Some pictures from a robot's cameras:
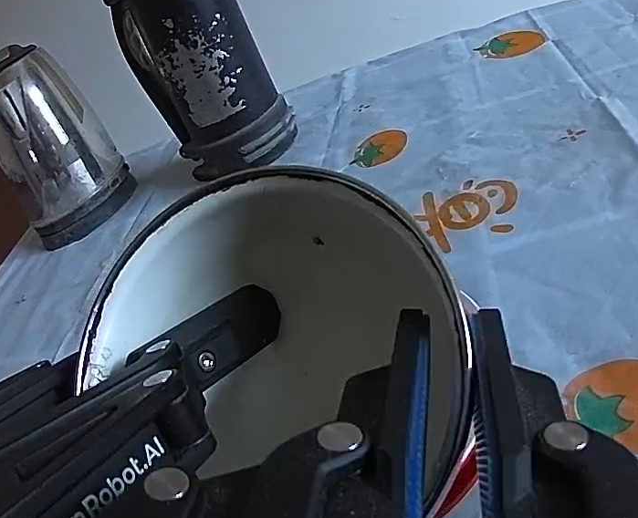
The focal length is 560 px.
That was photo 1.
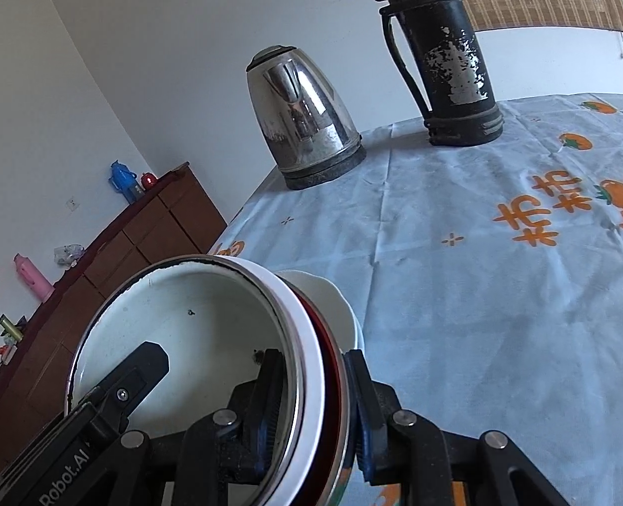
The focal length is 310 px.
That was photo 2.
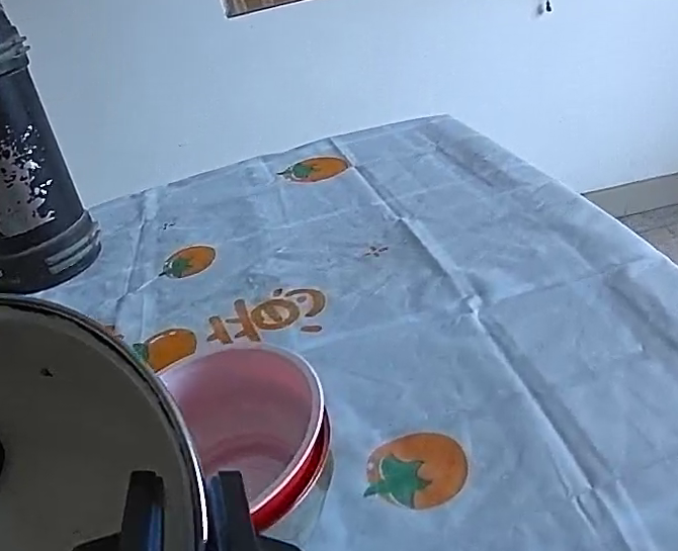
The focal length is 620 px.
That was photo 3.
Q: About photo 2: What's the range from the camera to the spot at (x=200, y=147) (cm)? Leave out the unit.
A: 214.4
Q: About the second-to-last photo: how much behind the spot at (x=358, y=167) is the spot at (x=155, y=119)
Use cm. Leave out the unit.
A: 155.5
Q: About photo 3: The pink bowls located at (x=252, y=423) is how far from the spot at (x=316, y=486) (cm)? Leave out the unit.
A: 7.0
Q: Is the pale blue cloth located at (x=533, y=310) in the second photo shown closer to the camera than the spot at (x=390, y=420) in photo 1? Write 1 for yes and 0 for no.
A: 0
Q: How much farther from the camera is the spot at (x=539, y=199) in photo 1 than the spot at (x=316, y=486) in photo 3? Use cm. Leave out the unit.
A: 11.4
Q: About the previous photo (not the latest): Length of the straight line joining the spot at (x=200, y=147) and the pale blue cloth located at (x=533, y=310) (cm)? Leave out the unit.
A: 236.4
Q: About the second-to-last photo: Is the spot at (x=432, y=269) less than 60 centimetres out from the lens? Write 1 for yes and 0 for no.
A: 1
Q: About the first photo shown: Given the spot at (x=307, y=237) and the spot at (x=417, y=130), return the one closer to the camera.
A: spot at (x=307, y=237)
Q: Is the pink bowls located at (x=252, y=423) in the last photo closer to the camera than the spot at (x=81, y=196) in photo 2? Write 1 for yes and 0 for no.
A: 1
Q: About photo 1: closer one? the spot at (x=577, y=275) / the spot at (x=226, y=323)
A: spot at (x=226, y=323)
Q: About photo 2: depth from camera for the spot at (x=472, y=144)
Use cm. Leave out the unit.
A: 39.6
